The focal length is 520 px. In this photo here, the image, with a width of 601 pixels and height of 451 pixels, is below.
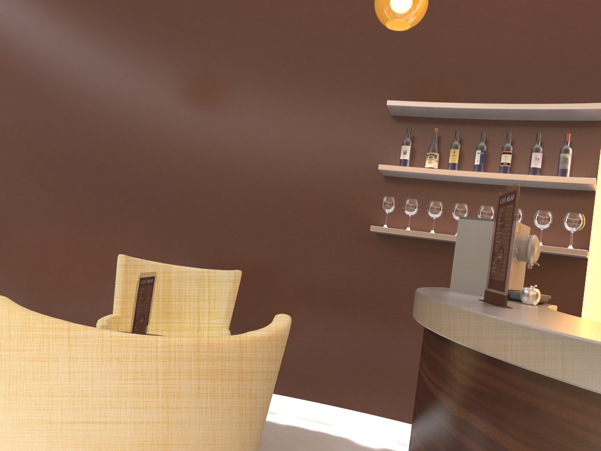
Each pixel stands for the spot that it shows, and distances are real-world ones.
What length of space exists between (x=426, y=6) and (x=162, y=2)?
87.3 inches

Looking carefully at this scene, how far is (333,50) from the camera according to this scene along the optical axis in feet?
12.9

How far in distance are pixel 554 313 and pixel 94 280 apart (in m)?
3.31

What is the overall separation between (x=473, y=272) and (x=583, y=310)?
2140mm

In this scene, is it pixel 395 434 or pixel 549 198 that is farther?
pixel 395 434

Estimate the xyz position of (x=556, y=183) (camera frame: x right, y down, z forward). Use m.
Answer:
(1.55, -0.26, 3.16)

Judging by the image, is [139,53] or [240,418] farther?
[139,53]

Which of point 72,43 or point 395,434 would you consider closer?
point 395,434

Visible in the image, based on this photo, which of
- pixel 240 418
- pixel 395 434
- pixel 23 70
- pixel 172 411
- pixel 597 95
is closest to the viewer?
pixel 172 411

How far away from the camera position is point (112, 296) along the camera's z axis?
157 inches

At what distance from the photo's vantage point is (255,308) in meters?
3.91

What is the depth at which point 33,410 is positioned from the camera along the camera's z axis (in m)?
1.03

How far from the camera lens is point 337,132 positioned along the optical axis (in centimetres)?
388

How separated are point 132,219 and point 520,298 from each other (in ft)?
9.47

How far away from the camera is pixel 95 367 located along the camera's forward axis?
102cm

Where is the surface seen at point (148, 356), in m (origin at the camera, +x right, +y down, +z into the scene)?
(-0.30, 0.26, 1.04)

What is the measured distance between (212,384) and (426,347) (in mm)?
979

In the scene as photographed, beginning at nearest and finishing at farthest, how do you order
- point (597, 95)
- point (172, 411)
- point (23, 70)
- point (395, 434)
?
point (172, 411) → point (597, 95) → point (395, 434) → point (23, 70)

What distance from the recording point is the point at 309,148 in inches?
154

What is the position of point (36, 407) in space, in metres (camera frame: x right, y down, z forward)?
(-0.52, 0.36, 1.03)

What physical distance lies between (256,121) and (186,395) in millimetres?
3126

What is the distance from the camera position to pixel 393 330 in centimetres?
367

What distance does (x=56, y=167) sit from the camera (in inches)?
158
